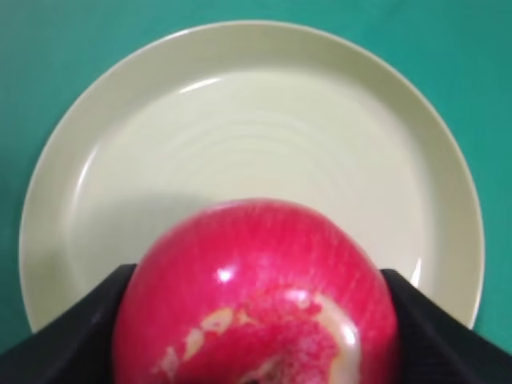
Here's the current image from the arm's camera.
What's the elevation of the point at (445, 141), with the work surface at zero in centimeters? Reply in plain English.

Its height is 1.5 cm.

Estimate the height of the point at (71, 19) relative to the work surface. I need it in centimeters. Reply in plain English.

Its height is 0.0 cm.

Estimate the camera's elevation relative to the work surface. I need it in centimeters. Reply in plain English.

The camera is at 17.2 cm.

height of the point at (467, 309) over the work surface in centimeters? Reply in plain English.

Its height is 1.5 cm.

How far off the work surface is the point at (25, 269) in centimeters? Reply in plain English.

It's 1.5 cm up.

